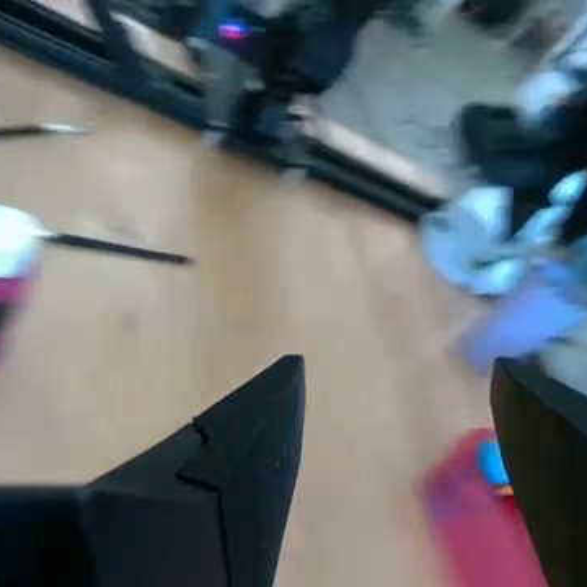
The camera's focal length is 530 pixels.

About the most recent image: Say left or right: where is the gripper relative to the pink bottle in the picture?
right
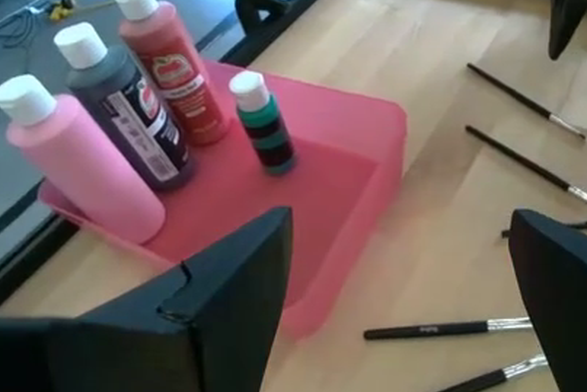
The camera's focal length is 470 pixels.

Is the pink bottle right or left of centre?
left
